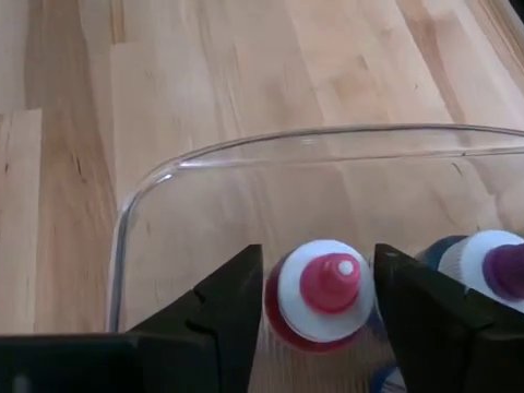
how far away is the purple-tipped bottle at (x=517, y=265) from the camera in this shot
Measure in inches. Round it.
3 inches

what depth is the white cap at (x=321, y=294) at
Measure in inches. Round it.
4 inches

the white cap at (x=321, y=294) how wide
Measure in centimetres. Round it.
3 centimetres

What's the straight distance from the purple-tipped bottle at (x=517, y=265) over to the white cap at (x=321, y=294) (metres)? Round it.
0.05 metres

